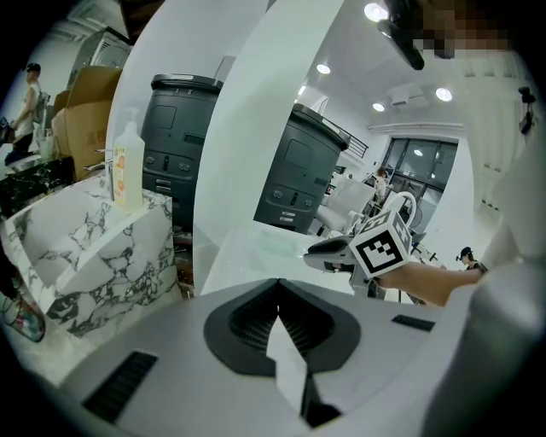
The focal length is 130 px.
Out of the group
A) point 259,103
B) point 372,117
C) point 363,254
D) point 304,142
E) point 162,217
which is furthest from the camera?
point 372,117

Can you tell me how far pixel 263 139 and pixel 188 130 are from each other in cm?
51.4

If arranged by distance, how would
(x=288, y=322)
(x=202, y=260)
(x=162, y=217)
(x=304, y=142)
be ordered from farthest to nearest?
(x=304, y=142), (x=202, y=260), (x=162, y=217), (x=288, y=322)

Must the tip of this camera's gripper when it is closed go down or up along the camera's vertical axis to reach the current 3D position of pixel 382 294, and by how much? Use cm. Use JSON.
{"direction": "down", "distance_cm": 8.9}

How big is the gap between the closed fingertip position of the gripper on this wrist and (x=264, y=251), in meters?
0.258

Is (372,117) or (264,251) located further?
(372,117)

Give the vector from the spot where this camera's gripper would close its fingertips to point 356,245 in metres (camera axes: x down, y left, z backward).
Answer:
(-0.013, -0.107, -0.054)

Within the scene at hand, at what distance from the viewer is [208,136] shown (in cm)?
31.2

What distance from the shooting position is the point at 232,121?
0.302 metres

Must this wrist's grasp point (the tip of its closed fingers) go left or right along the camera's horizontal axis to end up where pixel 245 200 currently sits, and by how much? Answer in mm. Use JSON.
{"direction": "left", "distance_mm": 106}

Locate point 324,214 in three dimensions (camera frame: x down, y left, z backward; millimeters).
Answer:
(-22, -485, -1218)

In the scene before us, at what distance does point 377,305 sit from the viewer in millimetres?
50

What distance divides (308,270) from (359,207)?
1156 millimetres

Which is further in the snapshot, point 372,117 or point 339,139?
point 372,117

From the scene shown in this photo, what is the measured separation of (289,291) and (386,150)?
8053 millimetres

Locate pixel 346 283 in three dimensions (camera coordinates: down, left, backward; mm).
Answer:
(222, -237, -367)

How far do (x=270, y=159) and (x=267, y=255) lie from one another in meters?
0.281

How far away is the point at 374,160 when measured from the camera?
532.3 cm

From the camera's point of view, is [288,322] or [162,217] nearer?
[288,322]

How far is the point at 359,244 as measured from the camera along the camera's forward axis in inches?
6.31

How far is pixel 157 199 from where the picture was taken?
33.5 cm

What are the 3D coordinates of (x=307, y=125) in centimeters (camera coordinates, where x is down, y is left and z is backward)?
(-48.0, -17.0, -58.6)

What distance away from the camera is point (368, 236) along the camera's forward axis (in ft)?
0.495

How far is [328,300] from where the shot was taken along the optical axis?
6.4 centimetres

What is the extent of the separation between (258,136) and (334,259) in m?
0.360

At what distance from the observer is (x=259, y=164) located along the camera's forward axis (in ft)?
1.198

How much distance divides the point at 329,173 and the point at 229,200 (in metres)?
0.674
